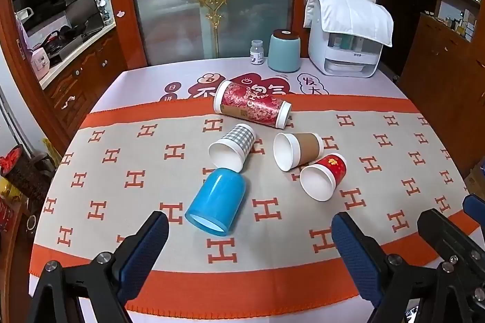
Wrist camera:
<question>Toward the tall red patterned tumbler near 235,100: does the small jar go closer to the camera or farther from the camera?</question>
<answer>closer</answer>
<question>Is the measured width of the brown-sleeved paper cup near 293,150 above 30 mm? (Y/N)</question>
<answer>Y.</answer>
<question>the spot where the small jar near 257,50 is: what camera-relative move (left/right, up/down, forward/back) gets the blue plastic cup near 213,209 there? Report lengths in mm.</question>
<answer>89 right, then 461 up, then 388 forward</answer>
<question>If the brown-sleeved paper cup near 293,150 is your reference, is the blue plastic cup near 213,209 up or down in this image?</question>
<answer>down</answer>
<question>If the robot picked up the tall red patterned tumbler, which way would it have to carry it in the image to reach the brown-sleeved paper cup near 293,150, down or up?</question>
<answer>down</answer>
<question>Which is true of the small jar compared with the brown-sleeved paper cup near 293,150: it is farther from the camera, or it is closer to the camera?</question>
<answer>farther</answer>
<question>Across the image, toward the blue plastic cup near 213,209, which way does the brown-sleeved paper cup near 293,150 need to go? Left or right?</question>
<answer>left</answer>
